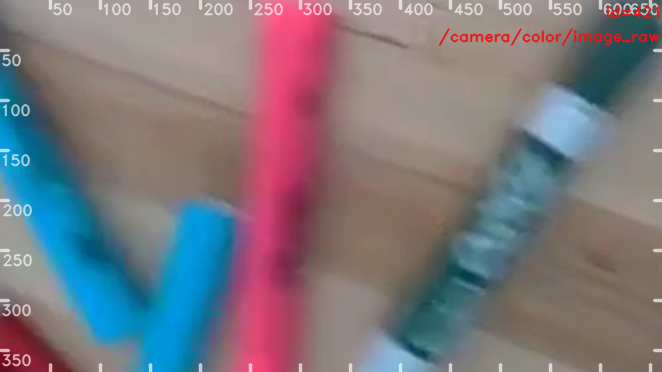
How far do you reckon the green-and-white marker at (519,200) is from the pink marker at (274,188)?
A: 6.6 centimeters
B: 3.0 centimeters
A: 6.6 centimeters
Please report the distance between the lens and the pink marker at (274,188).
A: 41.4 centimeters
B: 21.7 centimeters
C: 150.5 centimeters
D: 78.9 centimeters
B: 21.7 centimeters
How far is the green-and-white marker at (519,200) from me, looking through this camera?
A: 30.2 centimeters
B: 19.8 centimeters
B: 19.8 centimeters
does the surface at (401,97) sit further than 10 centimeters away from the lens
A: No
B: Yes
B: Yes
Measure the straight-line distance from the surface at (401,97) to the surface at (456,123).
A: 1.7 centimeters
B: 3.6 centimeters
A: 1.7 centimeters
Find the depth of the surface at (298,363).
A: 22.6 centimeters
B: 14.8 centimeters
A: 22.6 centimeters
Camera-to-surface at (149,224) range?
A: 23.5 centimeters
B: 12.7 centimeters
A: 23.5 centimeters
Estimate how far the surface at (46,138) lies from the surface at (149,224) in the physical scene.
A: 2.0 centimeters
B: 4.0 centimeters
B: 4.0 centimeters
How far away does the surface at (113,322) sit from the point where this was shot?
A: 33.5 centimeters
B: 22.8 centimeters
B: 22.8 centimeters
